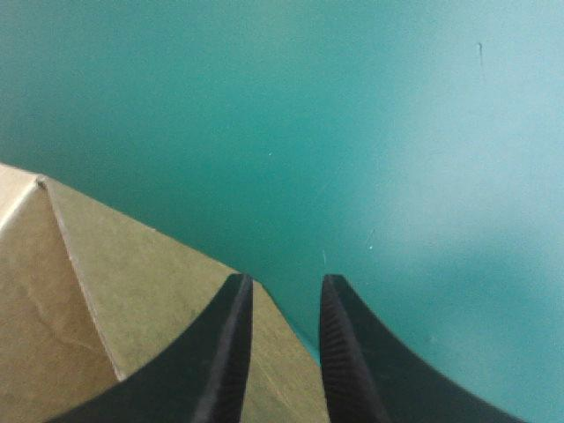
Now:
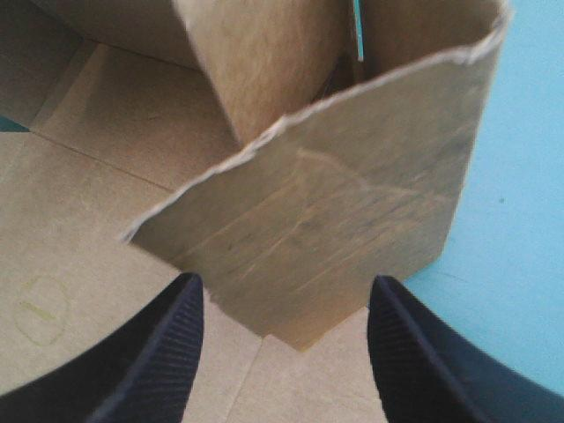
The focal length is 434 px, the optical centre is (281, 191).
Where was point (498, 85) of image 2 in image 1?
[407, 207]
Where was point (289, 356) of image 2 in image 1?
out of view
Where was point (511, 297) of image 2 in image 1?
out of view
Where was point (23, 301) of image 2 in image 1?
out of view
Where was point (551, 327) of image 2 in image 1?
out of view
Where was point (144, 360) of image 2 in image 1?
on the gripper
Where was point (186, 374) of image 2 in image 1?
on the gripper
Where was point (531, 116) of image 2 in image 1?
[445, 242]
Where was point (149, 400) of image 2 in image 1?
on the gripper
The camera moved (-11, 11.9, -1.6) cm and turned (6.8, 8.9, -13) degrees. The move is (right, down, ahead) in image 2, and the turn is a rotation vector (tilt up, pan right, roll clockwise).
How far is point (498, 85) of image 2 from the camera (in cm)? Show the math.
Match in image 1: (407, 207)
Lens distortion: small
With the camera's turn undone = (407, 207) rotated by (-6.8, -8.9, 13) degrees = (326, 278)
Disparity in y = 278 − 85 = 193 px
Pixels from centre = 278 − 191 = 87 px
Depth = (focal length × move down − pixels from centre × move ahead) ÷ disparity = (434 × 11.9 − 87 × (-1.6)) ÷ 193 = (5164.6 − (-139.2)) ÷ 193 = 5303.8 ÷ 193 = 27.5 cm
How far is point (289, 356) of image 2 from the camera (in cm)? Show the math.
Match in image 1: out of view, so can't triangulate
Estimated depth ≈ 26.2 cm
